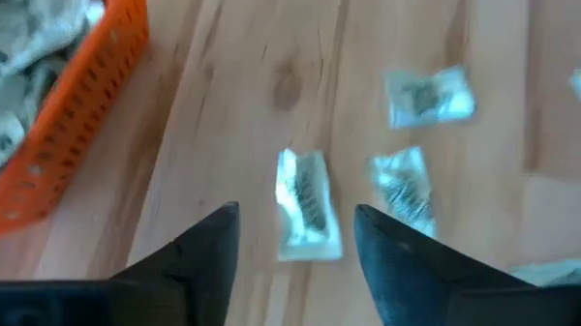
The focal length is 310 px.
Input: How far is the sachet at pixel (306, 202) from me, looking through this camera?
Output: The camera is 175 millimeters from the sachet at pixel (306, 202).
Input: I need to know whether the bin at pixel (48, 134) is less than 50 millimeters from the hand's fingertips.
Output: no
Input: How far must the arm move sideways so the gripper is aligned with the sachet at pixel (306, 202)?
Output: 8 millimeters right to line up with the sachet at pixel (306, 202).
